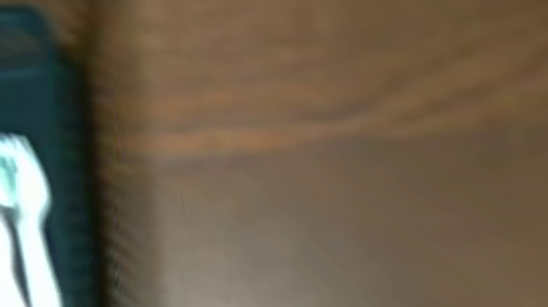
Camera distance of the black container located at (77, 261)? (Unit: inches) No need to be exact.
14 inches.
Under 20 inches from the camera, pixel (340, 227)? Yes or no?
yes
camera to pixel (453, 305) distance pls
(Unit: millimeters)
I'd estimate 395 millimeters.
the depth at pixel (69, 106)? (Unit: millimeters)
Approximately 378 millimeters.
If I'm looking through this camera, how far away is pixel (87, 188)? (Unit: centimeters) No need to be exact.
That's 40 centimeters.
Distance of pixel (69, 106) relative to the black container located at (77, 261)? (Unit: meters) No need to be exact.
Around 0.09 meters.
